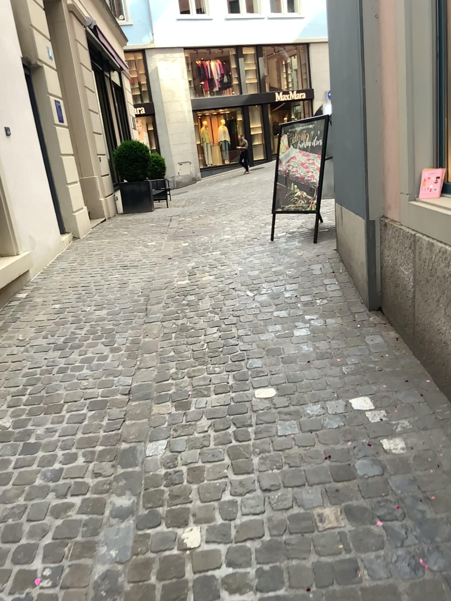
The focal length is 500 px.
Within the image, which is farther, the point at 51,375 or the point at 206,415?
the point at 51,375

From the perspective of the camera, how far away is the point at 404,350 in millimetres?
2771

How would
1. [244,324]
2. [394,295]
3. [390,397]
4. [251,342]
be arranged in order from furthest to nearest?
[244,324] → [251,342] → [394,295] → [390,397]

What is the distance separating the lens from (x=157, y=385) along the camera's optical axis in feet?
9.14

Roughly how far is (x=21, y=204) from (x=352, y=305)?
127 inches

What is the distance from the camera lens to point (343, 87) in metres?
3.30

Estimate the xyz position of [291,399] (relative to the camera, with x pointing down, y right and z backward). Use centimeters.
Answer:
(53, 33, -249)

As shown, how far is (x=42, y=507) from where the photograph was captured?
1991 mm

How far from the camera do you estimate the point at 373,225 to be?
3146mm

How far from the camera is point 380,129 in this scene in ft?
9.53

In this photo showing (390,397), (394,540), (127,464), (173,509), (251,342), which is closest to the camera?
(394,540)

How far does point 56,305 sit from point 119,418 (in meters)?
1.85

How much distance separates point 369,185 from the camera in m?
3.13

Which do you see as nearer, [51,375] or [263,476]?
[263,476]

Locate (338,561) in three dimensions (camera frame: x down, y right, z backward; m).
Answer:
(0.86, 0.37, -1.61)

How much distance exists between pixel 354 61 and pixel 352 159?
2.02 ft

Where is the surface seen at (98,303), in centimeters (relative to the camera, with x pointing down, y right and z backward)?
(7, -102, -405)

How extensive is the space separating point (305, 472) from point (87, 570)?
0.88 meters

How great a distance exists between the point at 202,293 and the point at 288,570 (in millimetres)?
2580

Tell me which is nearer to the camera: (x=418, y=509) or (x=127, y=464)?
(x=418, y=509)

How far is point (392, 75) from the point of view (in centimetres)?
267

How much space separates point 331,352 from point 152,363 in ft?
3.49

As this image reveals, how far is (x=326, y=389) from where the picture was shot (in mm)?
2525
